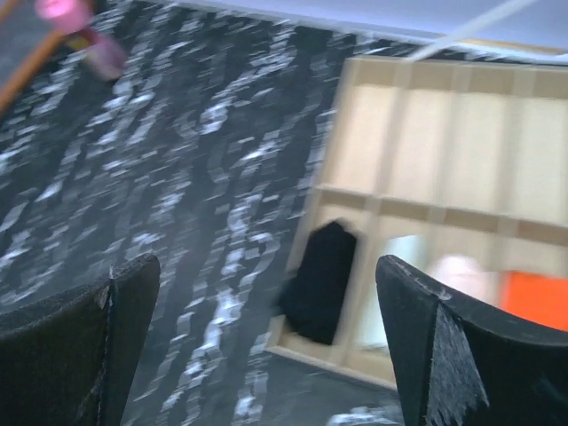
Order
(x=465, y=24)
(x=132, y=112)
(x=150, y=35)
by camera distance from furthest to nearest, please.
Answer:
(x=150, y=35) > (x=132, y=112) > (x=465, y=24)

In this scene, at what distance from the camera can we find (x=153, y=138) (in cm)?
52.7

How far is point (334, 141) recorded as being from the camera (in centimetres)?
42.1

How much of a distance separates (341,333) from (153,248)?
25.2 centimetres

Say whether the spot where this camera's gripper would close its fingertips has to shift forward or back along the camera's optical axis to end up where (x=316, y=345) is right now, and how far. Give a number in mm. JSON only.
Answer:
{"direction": "forward", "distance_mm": 184}

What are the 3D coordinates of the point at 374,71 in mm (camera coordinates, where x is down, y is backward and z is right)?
(-161, -438, 102)

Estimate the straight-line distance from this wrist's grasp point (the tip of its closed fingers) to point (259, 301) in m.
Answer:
0.267

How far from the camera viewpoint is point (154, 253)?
1.500 ft

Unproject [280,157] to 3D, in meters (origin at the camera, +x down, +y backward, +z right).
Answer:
(-0.067, -0.465, -0.004)

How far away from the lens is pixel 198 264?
43.8 centimetres

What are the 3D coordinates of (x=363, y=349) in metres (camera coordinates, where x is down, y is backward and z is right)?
(0.114, -0.320, 0.066)

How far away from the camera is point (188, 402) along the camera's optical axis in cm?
38.3

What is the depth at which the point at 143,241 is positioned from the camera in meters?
0.467

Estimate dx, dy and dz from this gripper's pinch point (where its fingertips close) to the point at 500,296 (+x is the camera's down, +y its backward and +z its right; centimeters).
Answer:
(5.0, -16.3, 18.5)

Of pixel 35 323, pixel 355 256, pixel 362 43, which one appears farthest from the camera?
pixel 362 43

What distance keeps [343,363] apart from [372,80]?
311 mm

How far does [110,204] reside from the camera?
19.74 inches

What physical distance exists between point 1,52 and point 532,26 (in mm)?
801

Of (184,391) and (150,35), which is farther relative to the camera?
(150,35)

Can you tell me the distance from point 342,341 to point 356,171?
183mm

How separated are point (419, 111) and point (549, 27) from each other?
0.520ft

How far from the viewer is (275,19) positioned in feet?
1.815

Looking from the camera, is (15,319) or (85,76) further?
(85,76)

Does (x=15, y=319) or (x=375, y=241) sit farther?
(x=375, y=241)

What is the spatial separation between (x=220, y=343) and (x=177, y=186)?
20.3 centimetres

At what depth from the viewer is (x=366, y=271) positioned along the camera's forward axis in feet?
1.154

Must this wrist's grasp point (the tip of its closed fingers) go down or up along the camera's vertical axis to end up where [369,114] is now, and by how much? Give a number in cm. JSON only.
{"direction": "up", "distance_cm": 13.1}
